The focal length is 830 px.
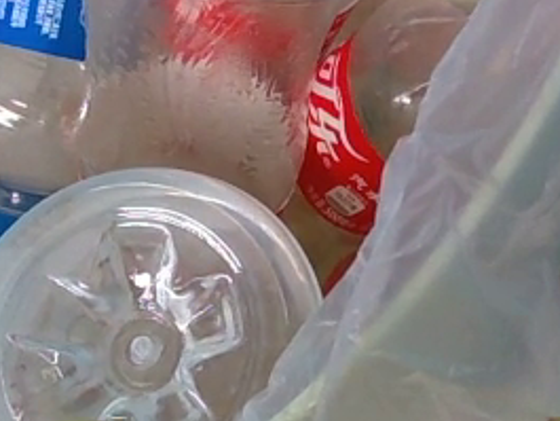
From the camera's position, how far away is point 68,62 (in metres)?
0.25

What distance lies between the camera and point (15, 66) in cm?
25.9

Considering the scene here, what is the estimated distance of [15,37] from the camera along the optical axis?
254 millimetres

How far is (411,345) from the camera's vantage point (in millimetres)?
101

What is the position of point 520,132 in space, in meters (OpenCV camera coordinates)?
(0.029, -0.009, 0.098)

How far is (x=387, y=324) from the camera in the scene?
3.89 inches

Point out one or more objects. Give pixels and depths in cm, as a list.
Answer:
- blue-labelled bottle (34, 41): 25.3 cm

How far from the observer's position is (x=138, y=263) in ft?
0.53

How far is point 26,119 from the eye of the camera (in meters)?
0.26

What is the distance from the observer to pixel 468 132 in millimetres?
101

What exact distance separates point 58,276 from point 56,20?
116mm

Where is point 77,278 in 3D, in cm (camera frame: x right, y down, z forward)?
(-3.9, 1.3, 16.2)
